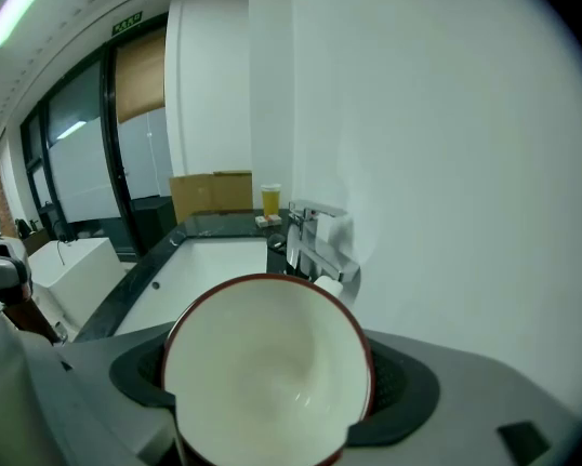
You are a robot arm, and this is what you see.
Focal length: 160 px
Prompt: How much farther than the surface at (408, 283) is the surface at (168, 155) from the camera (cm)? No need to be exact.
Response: 105 centimeters.

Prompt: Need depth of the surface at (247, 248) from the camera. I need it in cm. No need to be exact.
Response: 49 centimeters from the camera.

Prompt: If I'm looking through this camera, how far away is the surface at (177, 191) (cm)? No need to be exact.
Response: I'd estimate 100 centimeters.

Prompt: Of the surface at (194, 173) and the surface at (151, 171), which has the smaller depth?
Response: That's the surface at (194, 173).

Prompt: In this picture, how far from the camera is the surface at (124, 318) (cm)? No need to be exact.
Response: The surface at (124, 318) sits about 20 centimeters away.

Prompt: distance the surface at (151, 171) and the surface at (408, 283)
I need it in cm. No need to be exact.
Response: That's roughly 191 centimeters.

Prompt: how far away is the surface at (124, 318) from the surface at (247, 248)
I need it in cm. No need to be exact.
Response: They're about 37 centimeters apart.

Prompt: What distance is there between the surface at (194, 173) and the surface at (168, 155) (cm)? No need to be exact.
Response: Approximately 56 centimeters.

